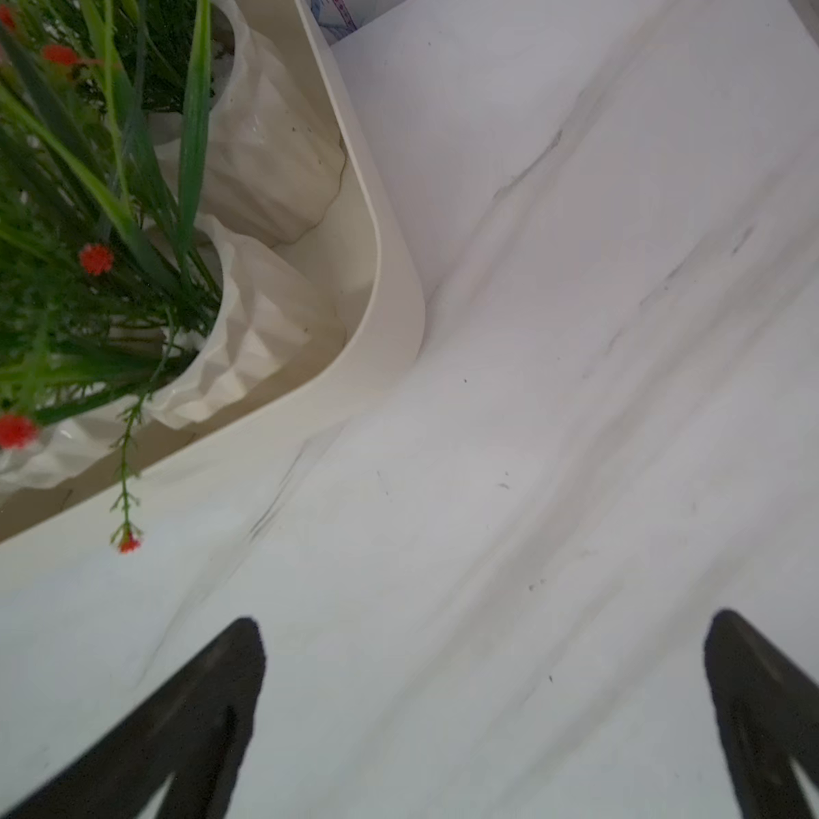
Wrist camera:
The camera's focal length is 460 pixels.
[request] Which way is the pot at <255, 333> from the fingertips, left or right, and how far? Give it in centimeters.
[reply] 9.8 to the left
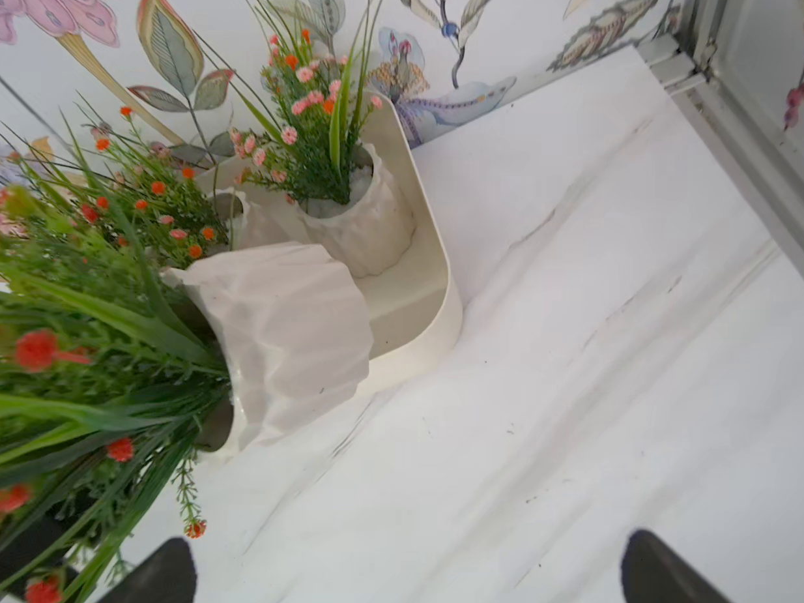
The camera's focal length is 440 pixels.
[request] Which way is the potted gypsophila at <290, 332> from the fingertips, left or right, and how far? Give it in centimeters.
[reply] 5.0 to the left
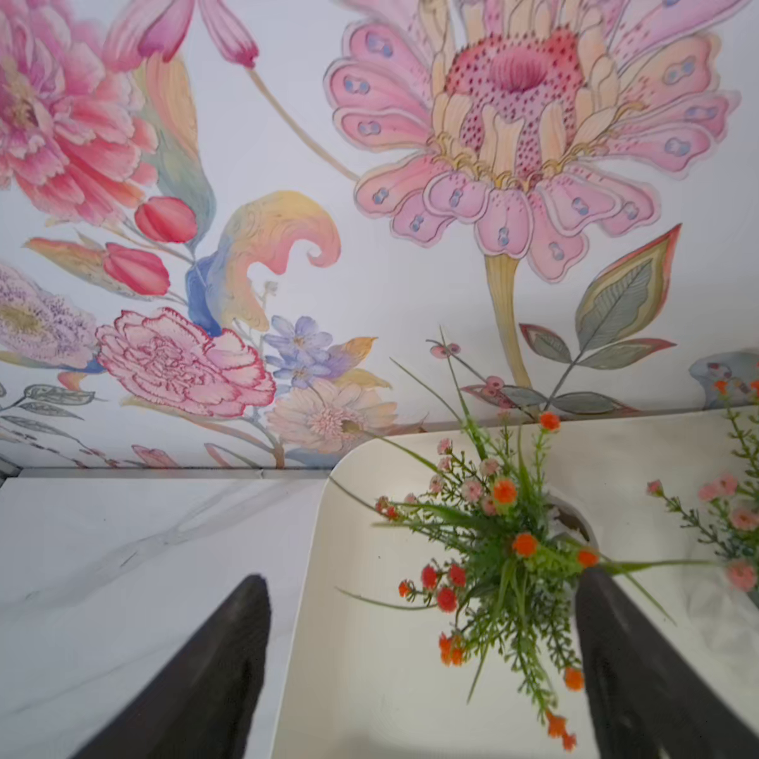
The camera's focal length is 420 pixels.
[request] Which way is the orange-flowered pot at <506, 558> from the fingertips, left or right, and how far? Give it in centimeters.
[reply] 4.0 to the right
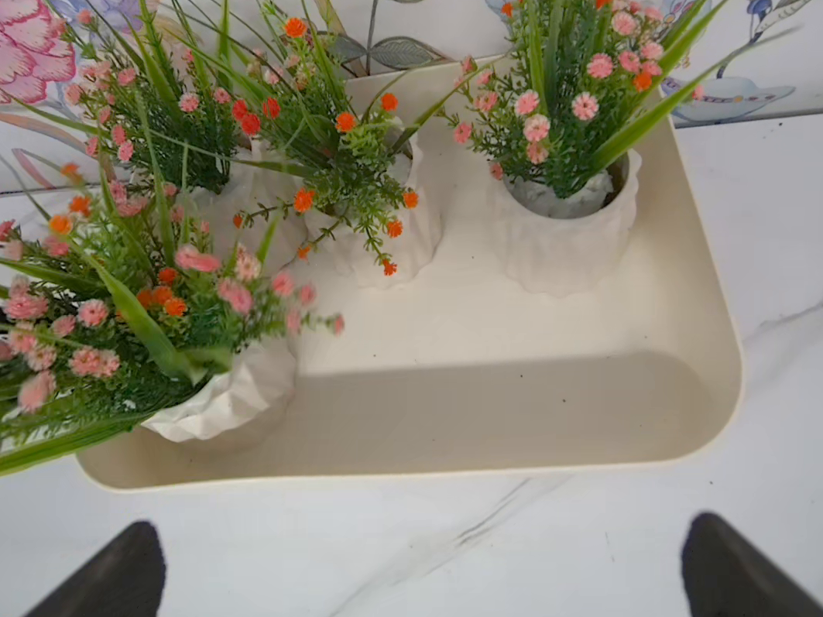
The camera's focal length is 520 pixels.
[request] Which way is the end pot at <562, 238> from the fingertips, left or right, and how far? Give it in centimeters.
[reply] 8.1 to the right
